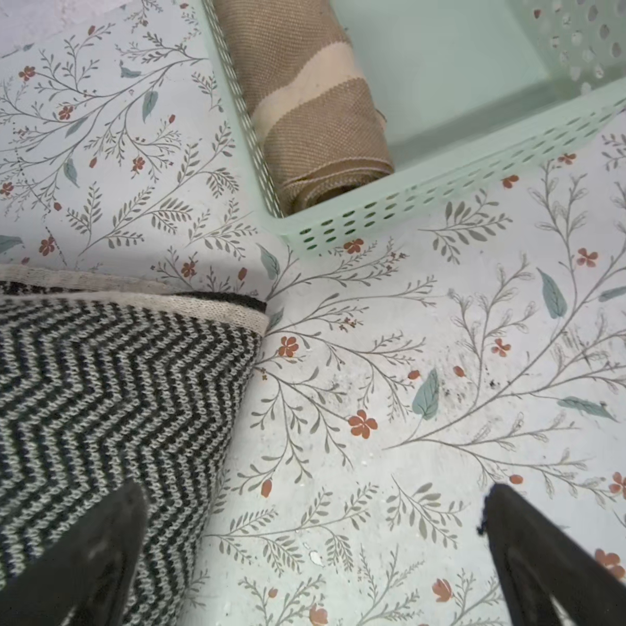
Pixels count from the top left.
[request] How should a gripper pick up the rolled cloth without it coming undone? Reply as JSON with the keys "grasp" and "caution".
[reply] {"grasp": "close gently across the middle of the roll and lift straight up", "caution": "avoid pulling on the loose outer edge, which could unroll it"}
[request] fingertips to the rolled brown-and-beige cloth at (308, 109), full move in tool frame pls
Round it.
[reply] 1 cm left, 9 cm up, 20 cm forward
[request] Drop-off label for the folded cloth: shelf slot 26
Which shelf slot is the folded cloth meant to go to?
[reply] Shelf slot 26
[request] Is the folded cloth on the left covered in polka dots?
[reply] No, it has a zigzag pattern.
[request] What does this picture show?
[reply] A folded black-and-white zigzag cloth lies on a floral-patterned surface beside a pale green basket holding a rolled brown and cream cloth, with two dark gripper fingers at the bottom edge.
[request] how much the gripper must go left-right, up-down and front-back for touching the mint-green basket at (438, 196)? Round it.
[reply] 9 cm right, 4 cm up, 20 cm forward
